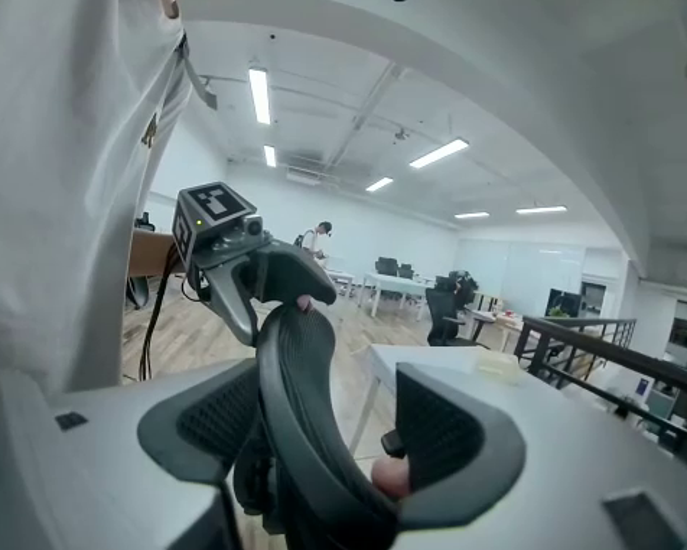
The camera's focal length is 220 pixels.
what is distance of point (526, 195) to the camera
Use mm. 4133 mm.
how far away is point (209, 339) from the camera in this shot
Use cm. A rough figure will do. 184 cm.
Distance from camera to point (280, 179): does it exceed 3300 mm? Yes.
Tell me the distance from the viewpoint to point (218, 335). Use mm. 1976 mm.
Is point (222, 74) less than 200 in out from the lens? Yes.
